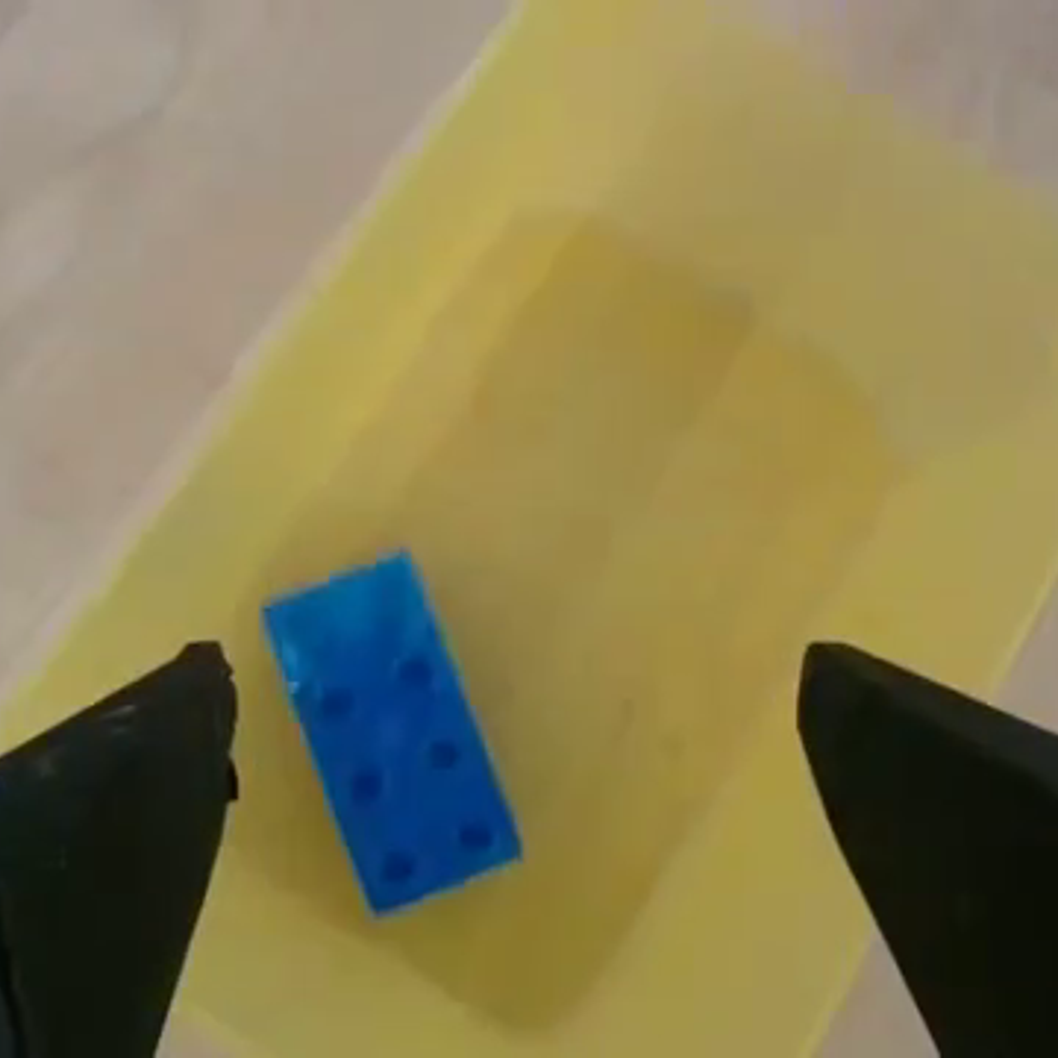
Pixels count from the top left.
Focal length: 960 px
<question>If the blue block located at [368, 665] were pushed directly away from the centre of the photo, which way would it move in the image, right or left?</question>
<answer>left</answer>
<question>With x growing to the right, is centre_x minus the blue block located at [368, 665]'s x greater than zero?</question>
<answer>yes</answer>
